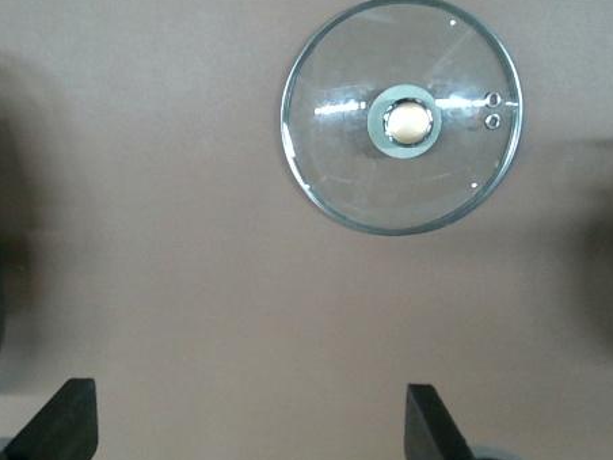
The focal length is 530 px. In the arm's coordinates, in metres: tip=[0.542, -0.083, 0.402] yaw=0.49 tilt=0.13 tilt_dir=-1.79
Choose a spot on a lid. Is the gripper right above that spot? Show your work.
Lid: pixel (403, 105)
Going straight down, the gripper lands at: (308, 200)
Gap right in the image ≈ 0.090 m
Gap up in the image ≈ 0.098 m
Image right, in the arm's axes = (cos(yaw), sin(yaw)) = (cos(0.49), sin(0.49)) = (0.882, 0.471)
Image up, in the arm's axes = (-sin(yaw), cos(yaw)) = (-0.471, 0.882)
Move = gap right × image right + gap up × image up = 0.090 × (0.882, 0.471) + 0.098 × (-0.471, 0.882) = (0.033, 0.129) m
New position = tip + move = (0.542, -0.083) + (0.033, 0.129) = (0.575, 0.046) m
Distance to move = √(0.033² + 0.129²) = 0.133 m
Lined up (within 0.02 m)? 0.133 ≥ 0.02, so no
